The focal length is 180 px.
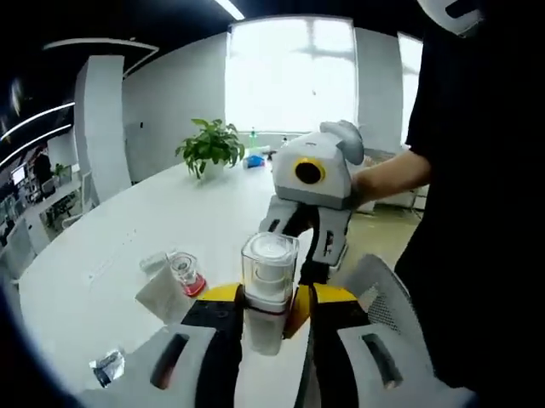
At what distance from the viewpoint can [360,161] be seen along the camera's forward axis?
0.161 meters

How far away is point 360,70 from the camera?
5.490 feet

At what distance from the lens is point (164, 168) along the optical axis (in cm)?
280.7

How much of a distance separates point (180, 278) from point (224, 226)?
390 mm

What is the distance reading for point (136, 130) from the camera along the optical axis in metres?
2.542

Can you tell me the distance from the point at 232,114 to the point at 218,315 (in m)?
2.649

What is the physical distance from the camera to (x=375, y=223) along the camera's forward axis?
2.009m

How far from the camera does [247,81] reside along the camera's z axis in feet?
6.716

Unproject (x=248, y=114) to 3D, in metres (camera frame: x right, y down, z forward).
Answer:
(-0.392, -1.240, 2.259)

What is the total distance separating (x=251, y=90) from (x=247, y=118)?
0.415 metres

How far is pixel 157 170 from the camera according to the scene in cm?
284.6

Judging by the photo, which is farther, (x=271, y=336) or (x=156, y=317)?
(x=156, y=317)

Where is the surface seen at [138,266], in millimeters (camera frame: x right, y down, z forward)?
(-388, 176, 374)

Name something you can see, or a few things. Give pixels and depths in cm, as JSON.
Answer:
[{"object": "table", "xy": [129, 246], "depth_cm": 43.8}, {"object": "pump bottle", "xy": [269, 288], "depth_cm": 9.5}]

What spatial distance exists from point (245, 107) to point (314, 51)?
126.3 centimetres

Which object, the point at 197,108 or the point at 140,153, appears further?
the point at 140,153

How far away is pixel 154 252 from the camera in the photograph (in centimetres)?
43.7

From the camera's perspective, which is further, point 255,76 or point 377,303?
point 255,76
